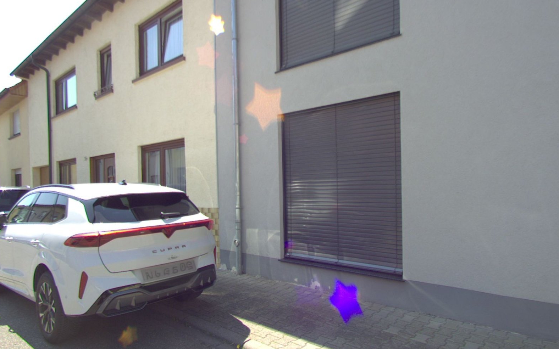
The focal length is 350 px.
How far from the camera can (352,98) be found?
470 centimetres

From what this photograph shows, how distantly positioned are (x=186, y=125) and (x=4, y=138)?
1625cm

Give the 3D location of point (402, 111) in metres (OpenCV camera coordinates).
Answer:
(1.42, -0.71, 4.20)

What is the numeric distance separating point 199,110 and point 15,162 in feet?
47.1

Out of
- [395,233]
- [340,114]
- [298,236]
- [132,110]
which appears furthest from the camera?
[132,110]

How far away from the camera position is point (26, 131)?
1490cm

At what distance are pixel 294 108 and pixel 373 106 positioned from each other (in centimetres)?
121

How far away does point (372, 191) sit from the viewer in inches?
182

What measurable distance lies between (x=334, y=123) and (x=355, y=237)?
1548mm

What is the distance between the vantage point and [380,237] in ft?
15.0

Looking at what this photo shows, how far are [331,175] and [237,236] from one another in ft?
6.32

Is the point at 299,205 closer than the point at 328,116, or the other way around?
the point at 328,116

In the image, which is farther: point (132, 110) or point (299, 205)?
point (132, 110)

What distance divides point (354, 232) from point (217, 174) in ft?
9.09

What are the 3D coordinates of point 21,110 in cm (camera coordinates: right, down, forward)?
(-1158, -278, 1545)

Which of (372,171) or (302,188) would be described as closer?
(372,171)

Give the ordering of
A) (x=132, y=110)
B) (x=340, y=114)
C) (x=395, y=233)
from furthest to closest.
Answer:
(x=132, y=110)
(x=340, y=114)
(x=395, y=233)

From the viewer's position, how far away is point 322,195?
5082 millimetres

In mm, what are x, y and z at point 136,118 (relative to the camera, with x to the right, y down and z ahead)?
(-3415, -1291, 8352)

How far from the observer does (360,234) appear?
15.5 feet

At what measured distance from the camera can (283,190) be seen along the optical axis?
18.2ft

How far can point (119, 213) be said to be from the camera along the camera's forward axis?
3.43 meters

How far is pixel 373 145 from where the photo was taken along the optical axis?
15.1ft
